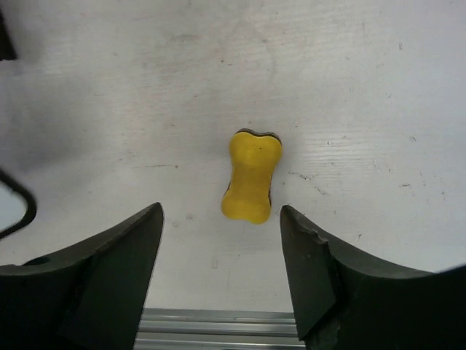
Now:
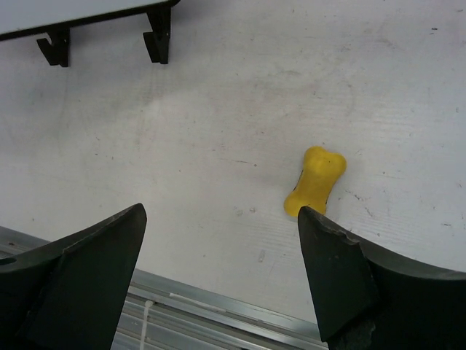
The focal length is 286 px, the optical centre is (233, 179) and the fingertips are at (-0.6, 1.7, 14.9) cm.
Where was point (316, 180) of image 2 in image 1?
[251, 173]
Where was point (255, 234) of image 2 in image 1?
[200, 242]
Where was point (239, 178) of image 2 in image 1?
[162, 185]
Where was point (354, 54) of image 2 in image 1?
out of view
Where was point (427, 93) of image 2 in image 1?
[362, 32]
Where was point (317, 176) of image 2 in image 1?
[250, 168]
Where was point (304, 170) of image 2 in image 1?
[234, 165]
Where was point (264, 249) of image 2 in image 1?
[215, 255]
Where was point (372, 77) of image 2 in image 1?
[290, 21]
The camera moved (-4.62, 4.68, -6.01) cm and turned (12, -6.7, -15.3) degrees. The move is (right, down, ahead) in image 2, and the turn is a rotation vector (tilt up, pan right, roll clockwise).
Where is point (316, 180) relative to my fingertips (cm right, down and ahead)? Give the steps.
In image 1: (251, 173)
Lens distortion: small
With the camera's turn undone = (251, 173) rotated by (-12, 6.7, 15.3) degrees = (278, 243)
Disparity in y = 243 − 180 = 63 px
Pixels from centre = 243 − 179 = 64 px
Depth = (focal length × move down − pixels from centre × move ahead) / disparity = (286 × 4.68 − 64 × (-6.01)) / 63 = (1338.48 − (-384.64)) / 63 = 1723.12 / 63 = 27.4 cm
Right of the camera = (x − centre x) × depth / focal length = (316 − 233) × 27.4 / 286 = 8.0 cm
Down from the camera = (y − centre y) × depth / focal length = (180 − 179) × 27.4 / 286 = 0.1 cm
Offset = (right, down, depth) − fingertips = (8.0, 0.1, 27.4) − (-0.6, 1.7, 14.9) = (8.6, -1.6, 12.5) cm
Would closing now pinch that exact spot? no
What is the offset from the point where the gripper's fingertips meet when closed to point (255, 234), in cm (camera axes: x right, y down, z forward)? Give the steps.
In image 1: (200, 242)
Lens distortion: small
With the camera's turn undone = (200, 242) rotated by (-12, 6.7, 15.3) degrees = (208, 300)
Disparity in y = 300 − 234 = 66 px
Pixels from centre = 300 − 179 = 121 px
Depth = (focal length × move down − pixels from centre × move ahead) / disparity = (286 × 4.68 − 121 × (-6.01)) / 66 = (1338.48 − (-727.21)) / 66 = 2065.69 / 66 = 31.3 cm
Right of the camera = (x − centre x) × depth / focal length = (255 − 233) × 31.3 / 286 = 2.4 cm
Down from the camera = (y − centre y) × depth / focal length = (234 − 179) × 31.3 / 286 = 6.0 cm
Offset = (right, down, depth) − fingertips = (2.4, 6.0, 31.3) − (-0.6, 1.7, 14.9) = (3.0, 4.3, 16.4) cm
Would closing now pinch that exact spot? no
